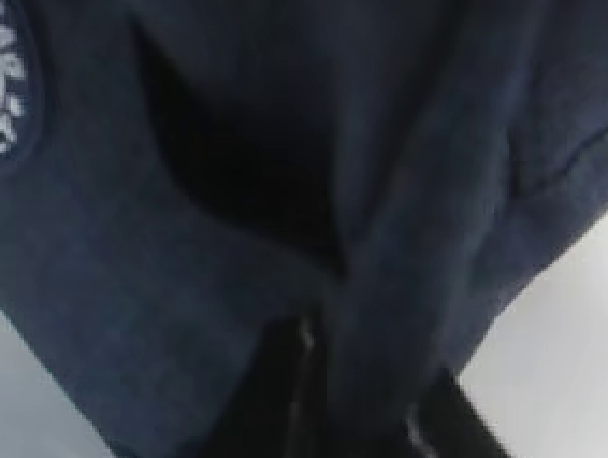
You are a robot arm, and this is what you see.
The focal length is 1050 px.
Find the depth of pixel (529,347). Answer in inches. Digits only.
8.2
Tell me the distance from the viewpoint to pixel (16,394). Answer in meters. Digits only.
0.195
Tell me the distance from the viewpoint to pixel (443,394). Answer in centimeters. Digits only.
10.0
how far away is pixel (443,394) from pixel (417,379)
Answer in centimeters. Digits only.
0.3
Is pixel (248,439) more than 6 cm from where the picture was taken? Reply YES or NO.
YES
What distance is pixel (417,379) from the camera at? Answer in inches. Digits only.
4.0
